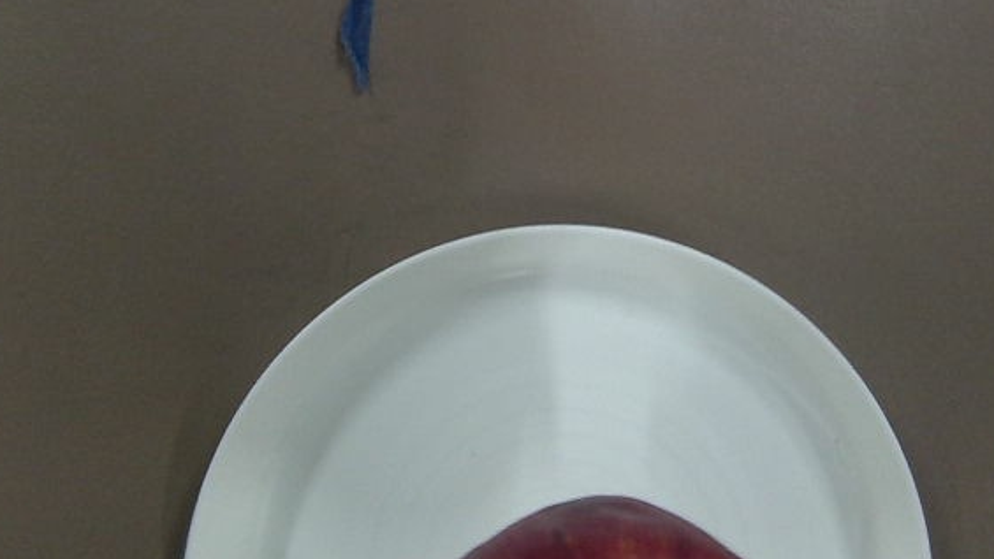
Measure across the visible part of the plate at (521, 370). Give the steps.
True size ≈ 17.1 cm
Edge pixels: (220, 442), (898, 442)
Apparent size = 898 - 220 = 678 px
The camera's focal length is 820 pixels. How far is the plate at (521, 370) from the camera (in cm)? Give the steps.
Depth = focal length * true size / apparent size = 820 * 17.1 / 678 = 20.7 cm
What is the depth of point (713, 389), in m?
0.223
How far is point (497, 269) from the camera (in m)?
0.216
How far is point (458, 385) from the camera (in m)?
0.218
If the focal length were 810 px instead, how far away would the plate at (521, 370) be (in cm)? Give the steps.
Depth = focal length * true size / apparent size = 810 * 17.1 / 678 = 20.4 cm
